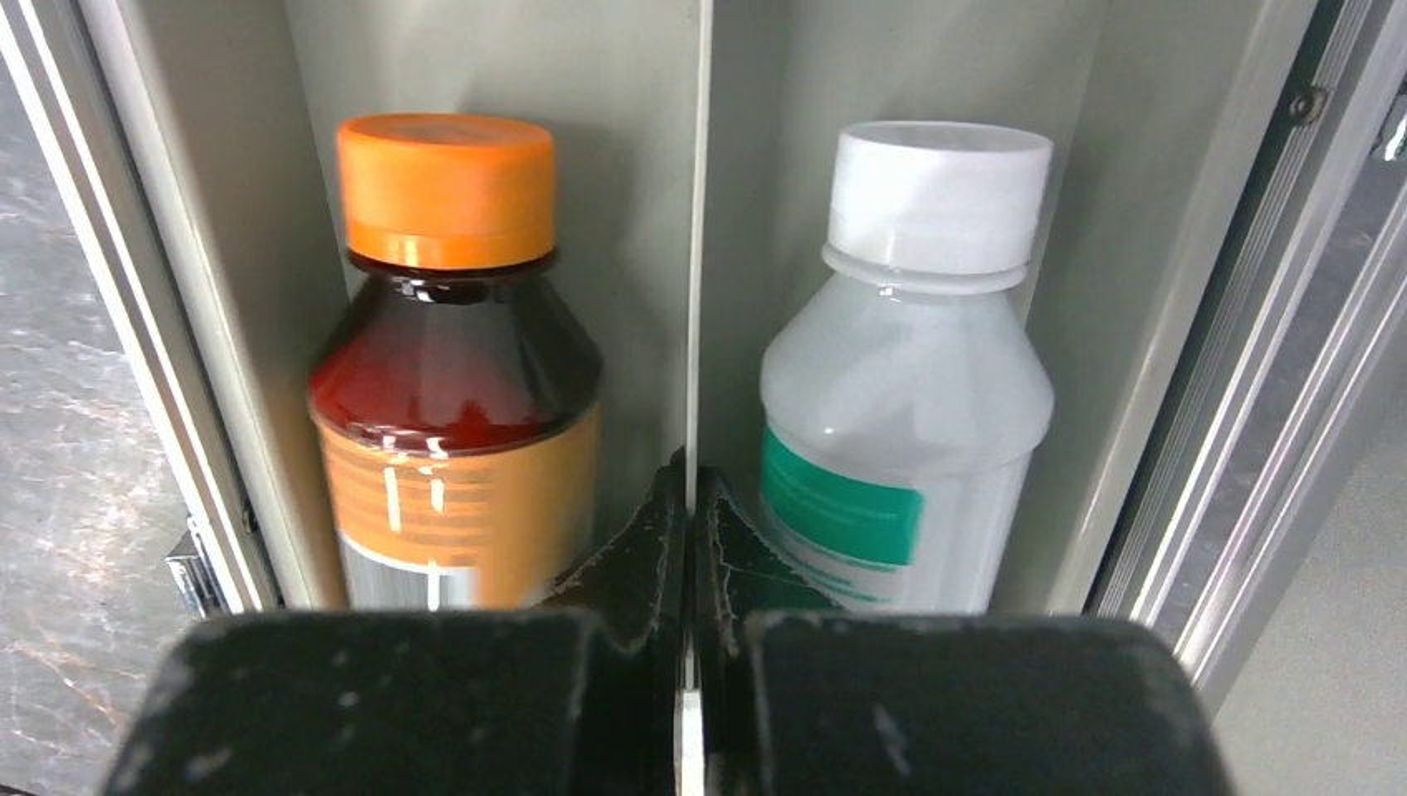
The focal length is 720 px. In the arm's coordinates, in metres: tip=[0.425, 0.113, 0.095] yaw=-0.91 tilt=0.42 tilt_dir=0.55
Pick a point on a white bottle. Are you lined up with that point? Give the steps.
White bottle: pixel (906, 385)
Going straight down, the gripper lands at: (687, 400)
Offset right in the image ≈ 0.035 m
Offset up in the image ≈ 0.031 m
Image right, in the arm's axes = (cos(yaw), sin(yaw)) = (cos(-0.91), sin(-0.91)) = (0.614, -0.790)
Image up, in the arm's axes = (-sin(yaw), cos(yaw)) = (0.790, 0.614)
Move = offset right · image right + offset up · image up = 0.035 · (0.614, -0.790) + 0.031 · (0.790, 0.614) = (0.046, -0.009) m
New position = tip + move = (0.425, 0.113) + (0.046, -0.009) = (0.471, 0.104) m
Distance to move = √(0.046² + (-0.009)²) = 0.047 m
Lined up (within 0.02 m)? 0.047 ≥ 0.02, so no
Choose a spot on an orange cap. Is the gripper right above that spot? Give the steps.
Orange cap: pixel (452, 161)
Going straight down, the gripper lands at: (687, 400)
Offset right in the image ≈ -0.040 m
Offset up in the image ≈ 0.064 m
Image right, in the arm's axes = (cos(yaw), sin(yaw)) = (cos(-0.91), sin(-0.91)) = (0.614, -0.790)
Image up, in the arm's axes = (-sin(yaw), cos(yaw)) = (0.790, 0.614)
Move = offset right · image right + offset up · image up = -0.040 · (0.614, -0.790) + 0.064 · (0.790, 0.614) = (0.026, 0.071) m
New position = tip + move = (0.425, 0.113) + (0.026, 0.071) = (0.451, 0.184) m
Distance to move = √(0.026² + 0.071²) = 0.076 m
Lined up (within 0.02 m)? 0.076 ≥ 0.02, so no
